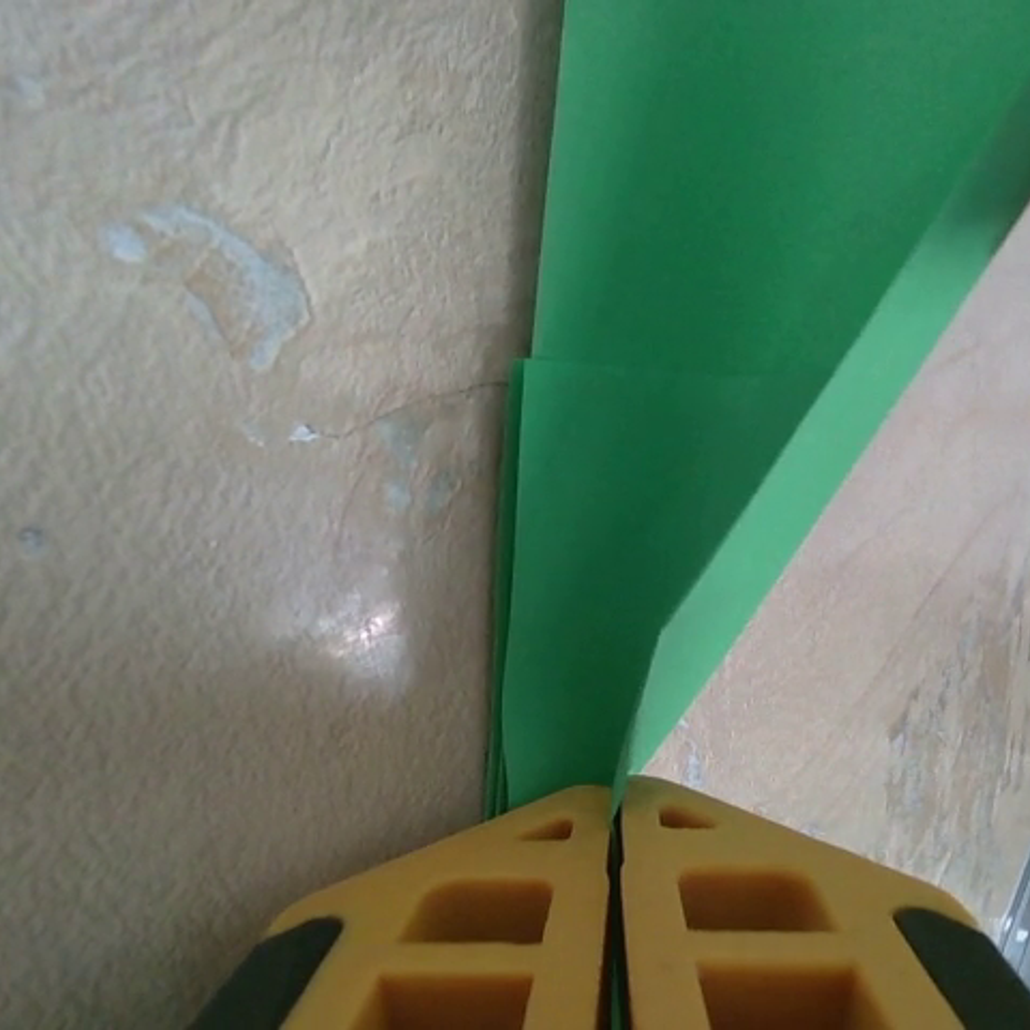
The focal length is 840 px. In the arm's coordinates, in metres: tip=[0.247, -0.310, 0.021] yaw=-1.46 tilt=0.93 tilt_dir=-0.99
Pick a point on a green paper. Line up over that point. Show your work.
Green paper: pixel (790, 181)
Spot straight below the gripper: (565, 798)
Gap right in the image ≈ 0.005 m
Gap up in the image ≈ 0.067 m
Image right, in the arm's axes = (cos(yaw), sin(yaw)) = (cos(-1.46), sin(-1.46)) = (0.111, -0.994)
Image up, in the arm's axes = (-sin(yaw), cos(yaw)) = (0.994, 0.111)
Move = gap right × image right + gap up × image up = 0.005 × (0.111, -0.994) + 0.067 × (0.994, 0.111) = (0.067, 0.002) m
Goal = tip + move = (0.247, -0.310) + (0.067, 0.002) = (0.314, -0.308) m
Distance to move = √(0.067² + 0.002²) = 0.067 m
Lined up before moving (within 0.02 m)? 0.067 ≥ 0.02, so no
